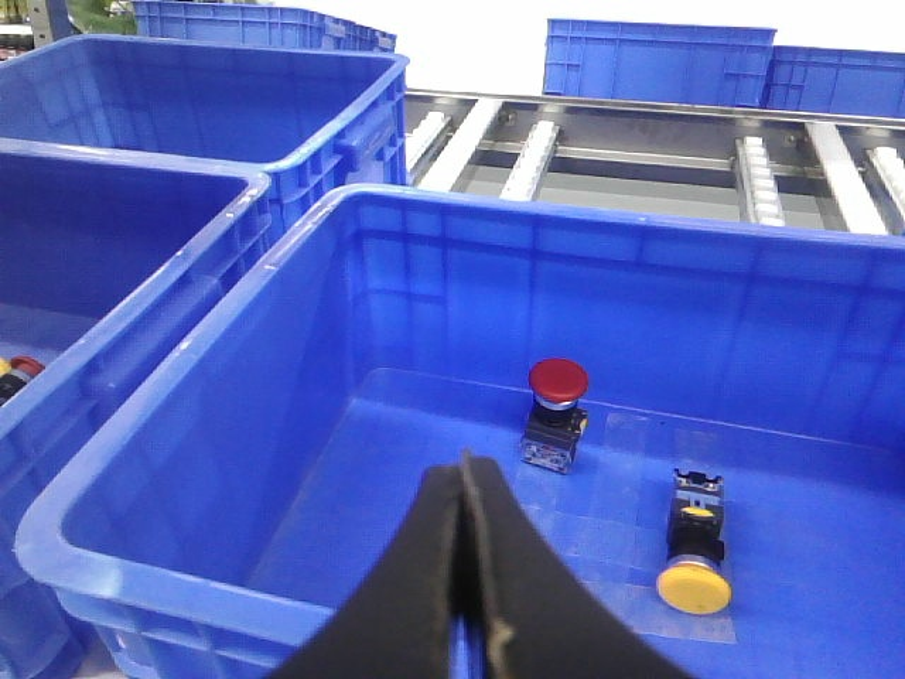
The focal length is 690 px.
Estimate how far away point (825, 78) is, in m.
1.272
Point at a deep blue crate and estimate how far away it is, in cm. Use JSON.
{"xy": [604, 60], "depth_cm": 114.6}
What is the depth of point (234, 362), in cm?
35.0
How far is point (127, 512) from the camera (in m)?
0.282
